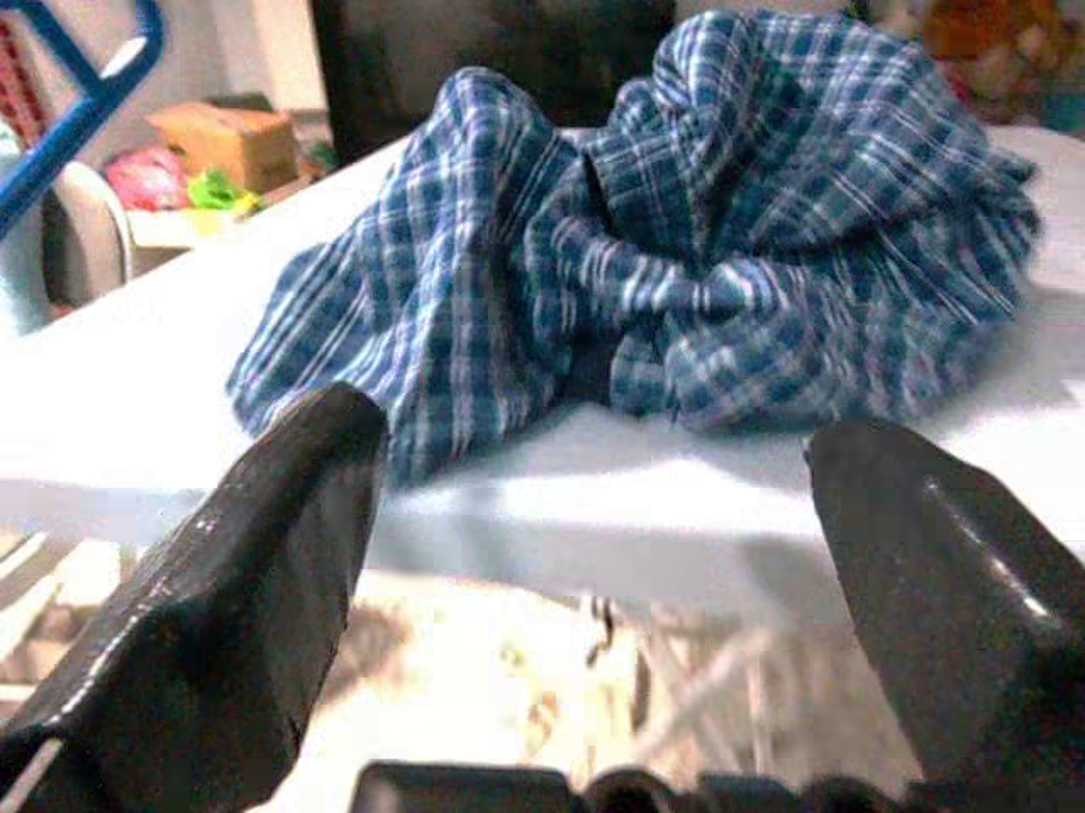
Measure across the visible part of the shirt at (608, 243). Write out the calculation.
Physical size ≈ 29.6 cm
Edges: (275, 287), (1027, 188)
Size in the image = √((1027 - 275)² + (287 - 188)²) = 758 px
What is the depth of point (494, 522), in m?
0.21
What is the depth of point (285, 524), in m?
0.07
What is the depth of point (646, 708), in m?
0.97
